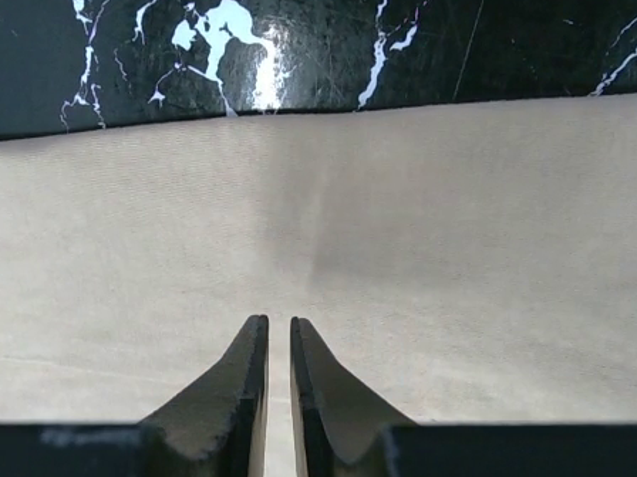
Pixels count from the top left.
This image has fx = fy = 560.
Prompt: distance from camera to the surface at (501, 206)? [centimeters] Just the number.
Response: 14.9

Prompt: What distance separates the surface at (501, 206) from the surface at (568, 78)? [centimeters] Just the number.
Response: 3.4

Prompt: quick q: the surface at (445, 168) under 22 cm from the cam? Answer yes or no.
Response: yes

Prompt: How far into the scene is the surface at (71, 232), counting from the camera? [centimeters] Just the number.
Response: 18.9

Prompt: The surface at (135, 91) and the surface at (118, 254): distance? [centimeters] Just the number.
Response: 5.7

Prompt: Would the surface at (80, 409) be farther from the viewpoint than the surface at (135, 91)? Answer yes or no.
Response: yes

Prompt: How far into the scene is the surface at (118, 254), counting from the camera? [centimeters] Just the number.
Response: 18.8

Prompt: What's the distance from my viewpoint to the surface at (568, 78)? [centimeters] Just the number.
Response: 13.4

